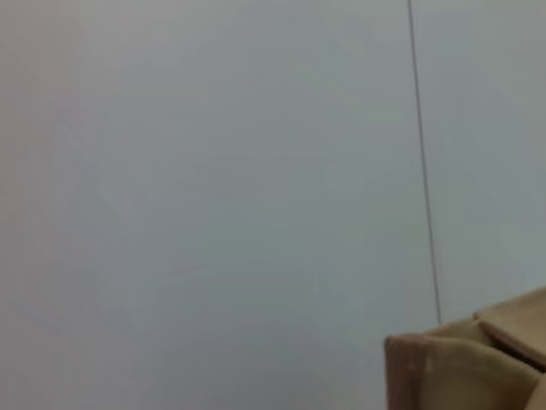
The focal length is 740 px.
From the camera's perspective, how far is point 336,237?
1.618 ft

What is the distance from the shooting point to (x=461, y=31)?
0.583 m

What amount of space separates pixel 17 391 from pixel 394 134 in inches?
11.99

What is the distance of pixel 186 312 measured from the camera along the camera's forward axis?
423 mm

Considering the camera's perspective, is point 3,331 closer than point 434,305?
Yes

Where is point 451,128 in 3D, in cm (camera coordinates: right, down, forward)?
(13.8, -5.9, 57.3)

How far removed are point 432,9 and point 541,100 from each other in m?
0.162

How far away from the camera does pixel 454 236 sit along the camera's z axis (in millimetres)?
572

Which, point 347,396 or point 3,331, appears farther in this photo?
point 347,396

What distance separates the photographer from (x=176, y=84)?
424 mm

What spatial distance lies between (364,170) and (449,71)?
125 mm

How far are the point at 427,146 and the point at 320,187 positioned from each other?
113 mm

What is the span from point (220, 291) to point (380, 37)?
21.9 centimetres

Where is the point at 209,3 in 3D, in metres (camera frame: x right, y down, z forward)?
(-0.037, -0.119, 0.437)

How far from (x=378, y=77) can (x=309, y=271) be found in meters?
0.150

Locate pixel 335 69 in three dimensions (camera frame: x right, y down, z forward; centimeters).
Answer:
(4.2, -9.1, 49.7)

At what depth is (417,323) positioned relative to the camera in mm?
542

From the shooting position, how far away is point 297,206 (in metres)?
0.474

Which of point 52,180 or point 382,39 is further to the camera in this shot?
point 382,39

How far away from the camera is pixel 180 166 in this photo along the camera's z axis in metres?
0.424

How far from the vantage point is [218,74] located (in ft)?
1.444

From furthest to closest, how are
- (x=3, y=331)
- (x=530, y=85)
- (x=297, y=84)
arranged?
1. (x=530, y=85)
2. (x=297, y=84)
3. (x=3, y=331)

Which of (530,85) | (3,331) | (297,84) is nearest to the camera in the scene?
(3,331)
